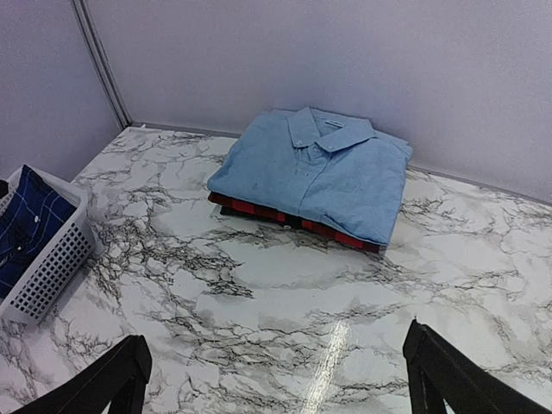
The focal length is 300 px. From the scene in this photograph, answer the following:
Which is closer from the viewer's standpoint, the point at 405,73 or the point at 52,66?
the point at 405,73

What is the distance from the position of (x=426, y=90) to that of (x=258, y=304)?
1.377 ft

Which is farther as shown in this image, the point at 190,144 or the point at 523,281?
the point at 190,144

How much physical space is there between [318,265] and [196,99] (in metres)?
0.464

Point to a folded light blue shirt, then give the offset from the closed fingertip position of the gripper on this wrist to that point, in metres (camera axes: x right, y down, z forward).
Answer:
[315, 172], offset (0.064, -0.097, 0.319)

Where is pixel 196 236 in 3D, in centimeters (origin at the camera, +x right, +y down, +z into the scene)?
(-11.5, 5.1, 46.2)

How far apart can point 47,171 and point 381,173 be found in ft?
2.494

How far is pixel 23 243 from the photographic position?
0.423 metres

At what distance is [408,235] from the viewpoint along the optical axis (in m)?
0.415

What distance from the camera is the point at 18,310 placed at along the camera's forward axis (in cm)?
31.1

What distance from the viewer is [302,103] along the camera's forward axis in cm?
54.1

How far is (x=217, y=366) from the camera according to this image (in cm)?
31.9

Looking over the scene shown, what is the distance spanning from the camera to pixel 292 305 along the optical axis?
14.40 inches

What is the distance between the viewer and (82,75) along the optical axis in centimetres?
63.2

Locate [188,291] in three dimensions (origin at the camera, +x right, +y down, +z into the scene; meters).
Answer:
(-0.113, 0.123, 0.396)

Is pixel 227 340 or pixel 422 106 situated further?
pixel 422 106

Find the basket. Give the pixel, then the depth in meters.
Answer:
[52,267], 0.367 meters

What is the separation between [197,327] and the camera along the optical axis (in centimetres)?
35.8

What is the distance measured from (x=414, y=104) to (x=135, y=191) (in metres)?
0.546

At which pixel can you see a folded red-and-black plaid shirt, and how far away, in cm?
(260, 210), 42.9 cm
